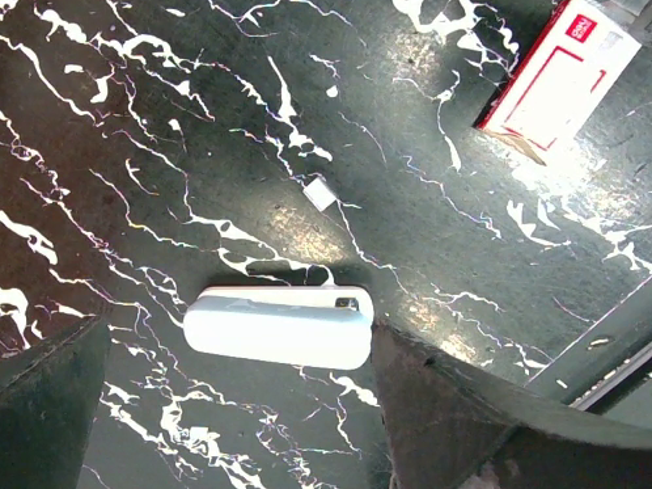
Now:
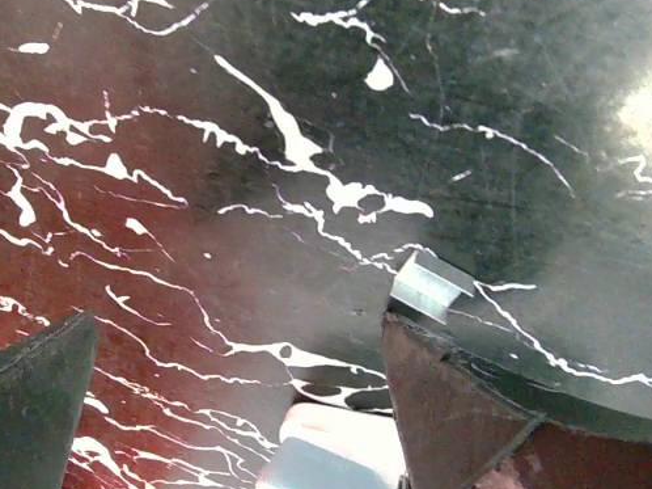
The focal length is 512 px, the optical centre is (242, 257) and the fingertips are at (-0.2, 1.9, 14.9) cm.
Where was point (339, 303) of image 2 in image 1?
[270, 198]
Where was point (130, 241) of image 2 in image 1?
[164, 133]
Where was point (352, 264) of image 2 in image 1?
[286, 177]
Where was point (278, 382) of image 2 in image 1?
[209, 248]
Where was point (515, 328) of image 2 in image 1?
[347, 229]
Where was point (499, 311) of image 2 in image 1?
[343, 218]
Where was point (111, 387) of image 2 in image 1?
[76, 240]
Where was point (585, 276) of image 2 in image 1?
[381, 206]
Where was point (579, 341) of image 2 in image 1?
[371, 243]
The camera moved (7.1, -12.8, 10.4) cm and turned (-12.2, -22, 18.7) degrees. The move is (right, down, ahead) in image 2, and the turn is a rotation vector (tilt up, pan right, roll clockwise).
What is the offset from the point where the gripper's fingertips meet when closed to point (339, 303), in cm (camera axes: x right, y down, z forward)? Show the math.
Same point in image 1: (270, 198)
Lens distortion: small
Corrected for the turn = (270, 198) rotated by (12.2, 22, -18.7) degrees = (442, 30)
Parallax in y = 30 − 303 = -273 px
Pixels from centre = 30 − 257 = -227 px
Depth = (focal length × move down − pixels from centre × move ahead) ÷ parallax = (512 × (-12.8) − (-227) × 10.4) ÷ (-273) = (-6553.6 − (-2360.8)) ÷ (-273) = -4192.8 ÷ (-273) = 15.4 cm
Right of the camera = (x − centre x) × depth ÷ focal length = (339 − 242) × 15.4 ÷ 512 = 2.9 cm
Down from the camera = (y − centre y) × depth ÷ focal length = (303 − 257) × 15.4 ÷ 512 = 1.4 cm
From the fingertips = (right, down, depth) − fingertips = (2.9, 1.4, 15.4) − (-0.2, 1.9, 14.9) = (3.1, -0.5, 0.5) cm
Between the fingers? maybe
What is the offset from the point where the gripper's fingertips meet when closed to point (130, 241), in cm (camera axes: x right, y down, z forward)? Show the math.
Same point in image 1: (164, 133)
Lens distortion: small
Corrected for the turn = (164, 133) rotated by (12.2, 22, -18.7) degrees = (304, 12)
Parallax in y = 12 − 241 = -229 px
Pixels from centre = 12 − 257 = -245 px
Depth = (focal length × move down − pixels from centre × move ahead) ÷ parallax = (512 × (-12.8) − (-245) × 10.4) ÷ (-229) = (-6553.6 − (-2548)) ÷ (-229) = -4005.6 ÷ (-229) = 17.5 cm
Right of the camera = (x − centre x) × depth ÷ focal length = (130 − 242) × 17.5 ÷ 512 = -3.8 cm
Down from the camera = (y − centre y) × depth ÷ focal length = (241 − 257) × 17.5 ÷ 512 = -0.5 cm
From the fingertips = (right, down, depth) − fingertips = (-3.8, -0.5, 17.5) − (-0.2, 1.9, 14.9) = (-3.6, -2.4, 2.6) cm
Between the fingers? no
